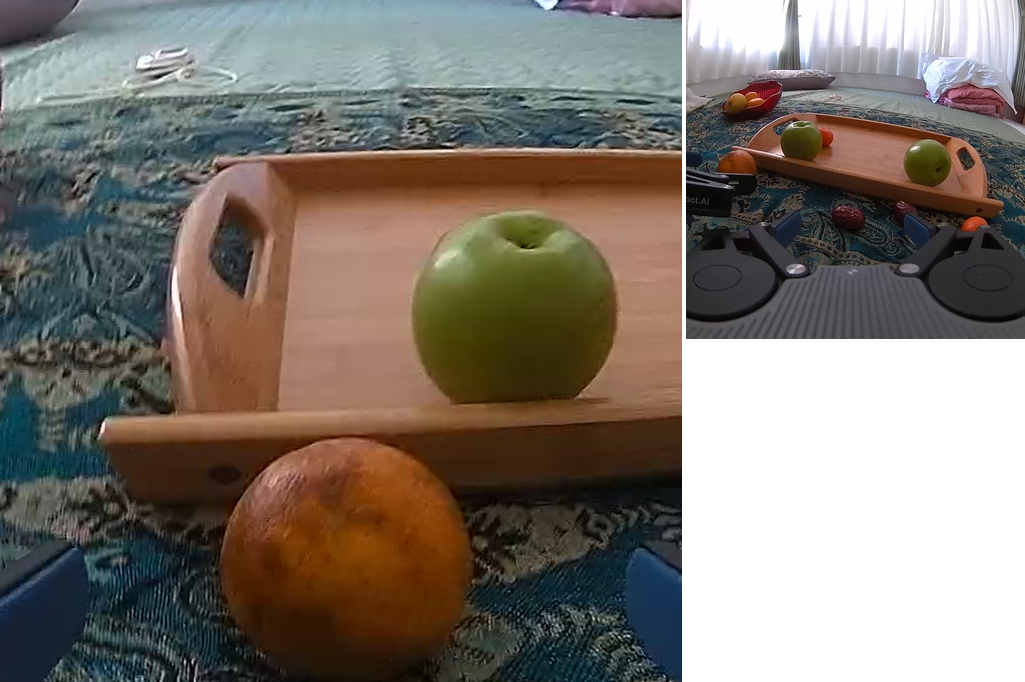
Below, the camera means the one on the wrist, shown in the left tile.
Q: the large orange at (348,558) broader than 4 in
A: Nope
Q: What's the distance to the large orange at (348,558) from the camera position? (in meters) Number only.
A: 0.16
